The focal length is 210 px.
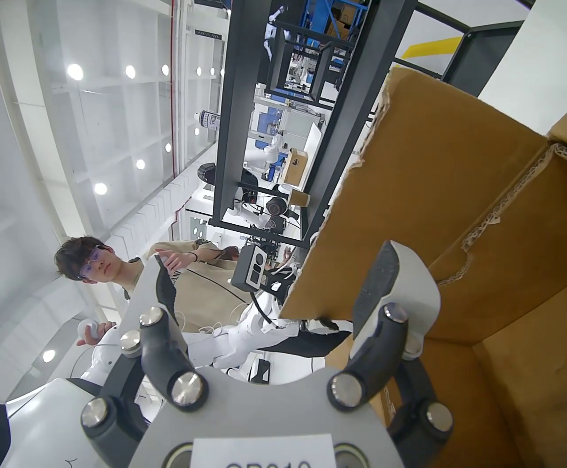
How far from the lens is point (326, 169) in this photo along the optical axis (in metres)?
0.647

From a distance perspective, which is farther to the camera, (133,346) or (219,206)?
(219,206)

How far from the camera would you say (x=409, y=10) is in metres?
0.354

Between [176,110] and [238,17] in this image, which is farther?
[176,110]

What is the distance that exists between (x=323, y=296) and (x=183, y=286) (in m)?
0.701

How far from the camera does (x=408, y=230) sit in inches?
6.38

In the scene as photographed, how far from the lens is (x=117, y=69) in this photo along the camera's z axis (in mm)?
3486

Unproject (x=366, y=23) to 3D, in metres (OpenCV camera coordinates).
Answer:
(0.247, -0.564, 0.536)

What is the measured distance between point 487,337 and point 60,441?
560 mm

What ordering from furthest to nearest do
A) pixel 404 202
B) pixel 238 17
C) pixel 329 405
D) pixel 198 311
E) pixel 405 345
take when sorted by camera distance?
pixel 198 311
pixel 238 17
pixel 404 202
pixel 405 345
pixel 329 405

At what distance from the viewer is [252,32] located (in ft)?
1.616

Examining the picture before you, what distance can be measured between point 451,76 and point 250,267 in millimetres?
952

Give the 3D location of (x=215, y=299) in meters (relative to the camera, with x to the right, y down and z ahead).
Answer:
(-0.222, 0.251, 0.767)

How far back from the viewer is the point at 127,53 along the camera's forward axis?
349.2 centimetres

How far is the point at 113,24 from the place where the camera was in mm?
3111

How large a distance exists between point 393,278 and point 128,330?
0.103m

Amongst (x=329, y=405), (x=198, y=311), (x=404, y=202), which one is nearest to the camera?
(x=329, y=405)

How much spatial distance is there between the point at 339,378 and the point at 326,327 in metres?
0.212

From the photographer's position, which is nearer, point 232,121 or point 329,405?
point 329,405

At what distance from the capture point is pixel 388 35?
15.42 inches

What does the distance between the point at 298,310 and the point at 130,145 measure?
198.85 inches

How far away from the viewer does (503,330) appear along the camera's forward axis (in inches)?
8.14

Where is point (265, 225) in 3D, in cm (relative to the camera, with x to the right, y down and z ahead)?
(-8.9, -2.9, 157.5)
